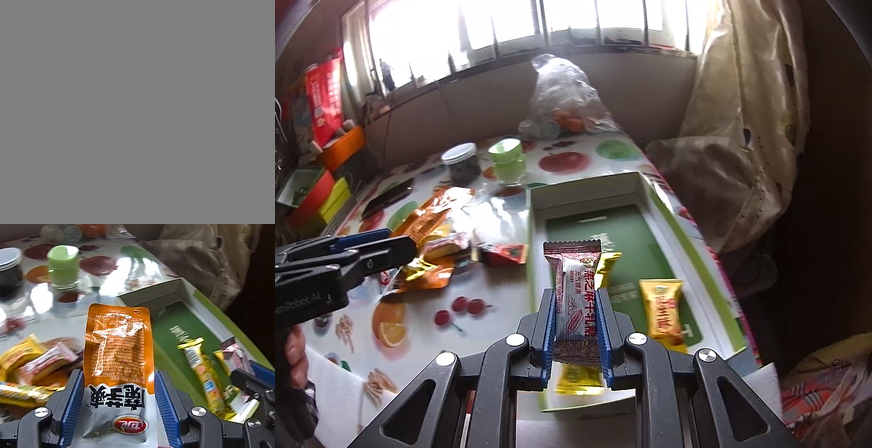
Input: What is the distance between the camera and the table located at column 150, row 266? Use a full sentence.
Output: Along the camera's viewing axis, the table located at column 150, row 266 is 42 centimetres out.
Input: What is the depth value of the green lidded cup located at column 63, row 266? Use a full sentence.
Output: In this image, the depth of the green lidded cup located at column 63, row 266 is roughly 28 centimetres.
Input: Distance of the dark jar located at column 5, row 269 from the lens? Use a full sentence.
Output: The photo places the dark jar located at column 5, row 269 at a depth of 25 centimetres.
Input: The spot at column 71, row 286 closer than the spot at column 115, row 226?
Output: yes
